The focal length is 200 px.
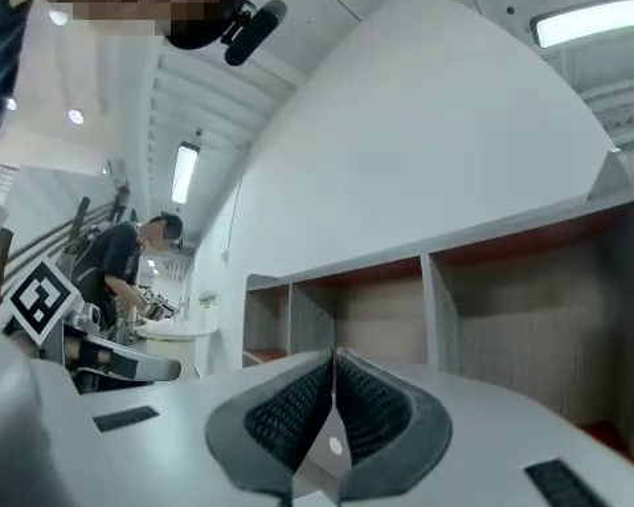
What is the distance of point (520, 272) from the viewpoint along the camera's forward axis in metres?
0.19

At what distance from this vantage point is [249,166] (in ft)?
4.27

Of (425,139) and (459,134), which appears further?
(425,139)

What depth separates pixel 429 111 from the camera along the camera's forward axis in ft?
1.09

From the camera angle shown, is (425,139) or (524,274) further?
(425,139)

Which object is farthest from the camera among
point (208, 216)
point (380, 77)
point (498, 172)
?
point (208, 216)

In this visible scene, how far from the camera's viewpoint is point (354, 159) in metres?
0.50

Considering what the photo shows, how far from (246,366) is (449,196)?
0.70 meters

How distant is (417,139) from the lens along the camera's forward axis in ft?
1.16

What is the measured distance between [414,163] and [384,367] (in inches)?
15.67

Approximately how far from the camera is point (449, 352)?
0.21m

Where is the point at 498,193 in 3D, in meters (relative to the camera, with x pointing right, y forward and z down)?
(0.274, 0.225, -0.092)

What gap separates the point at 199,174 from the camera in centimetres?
160.9

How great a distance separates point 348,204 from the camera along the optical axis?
0.49m

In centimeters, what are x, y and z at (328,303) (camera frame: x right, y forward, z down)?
(2.7, 46.3, 11.9)

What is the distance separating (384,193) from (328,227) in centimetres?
18.0

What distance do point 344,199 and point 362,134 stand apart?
0.19 metres

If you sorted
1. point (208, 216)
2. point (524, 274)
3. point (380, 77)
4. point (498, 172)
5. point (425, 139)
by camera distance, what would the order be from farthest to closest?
point (208, 216) > point (380, 77) > point (425, 139) > point (498, 172) > point (524, 274)

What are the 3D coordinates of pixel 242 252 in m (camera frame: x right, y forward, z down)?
(-0.397, 1.051, -0.007)

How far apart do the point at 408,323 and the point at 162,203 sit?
2.59 metres

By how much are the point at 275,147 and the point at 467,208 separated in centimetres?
97.8

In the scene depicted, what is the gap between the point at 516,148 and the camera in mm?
199

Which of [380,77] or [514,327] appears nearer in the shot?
[514,327]
